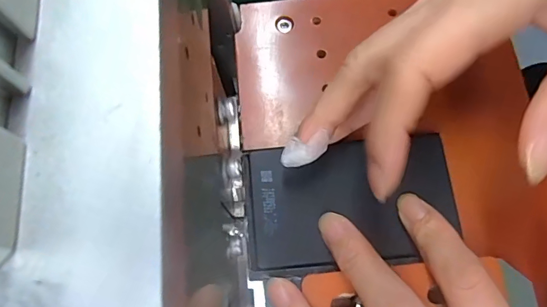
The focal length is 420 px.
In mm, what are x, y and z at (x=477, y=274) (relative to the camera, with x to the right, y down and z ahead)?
(73, 43, 150)

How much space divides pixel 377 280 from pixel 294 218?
0.046 metres

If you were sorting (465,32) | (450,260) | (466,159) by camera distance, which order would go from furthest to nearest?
1. (466,159)
2. (450,260)
3. (465,32)

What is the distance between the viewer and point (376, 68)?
159mm

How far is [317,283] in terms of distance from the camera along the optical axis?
0.551 feet

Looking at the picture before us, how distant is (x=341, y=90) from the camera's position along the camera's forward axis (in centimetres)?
16.3

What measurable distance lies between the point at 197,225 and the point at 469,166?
0.138m

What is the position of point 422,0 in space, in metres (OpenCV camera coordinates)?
(0.056, -0.058, 0.159)

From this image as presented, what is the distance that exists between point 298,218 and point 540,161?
0.093 metres

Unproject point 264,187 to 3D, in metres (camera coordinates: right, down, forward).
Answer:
(-0.004, 0.015, 0.188)

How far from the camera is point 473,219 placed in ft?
0.631

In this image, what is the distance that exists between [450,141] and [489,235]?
46 millimetres

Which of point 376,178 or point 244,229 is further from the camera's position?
point 244,229

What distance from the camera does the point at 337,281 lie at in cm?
16.8

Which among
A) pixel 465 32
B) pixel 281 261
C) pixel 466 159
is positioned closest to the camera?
pixel 465 32

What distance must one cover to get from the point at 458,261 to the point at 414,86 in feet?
0.230

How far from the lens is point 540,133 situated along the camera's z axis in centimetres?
14.1

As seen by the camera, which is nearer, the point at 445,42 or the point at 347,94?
the point at 445,42

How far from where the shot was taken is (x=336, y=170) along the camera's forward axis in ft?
0.627

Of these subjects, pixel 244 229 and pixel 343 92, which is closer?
pixel 343 92

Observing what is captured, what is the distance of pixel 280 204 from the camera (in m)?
0.185

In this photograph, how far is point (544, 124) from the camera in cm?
14.1
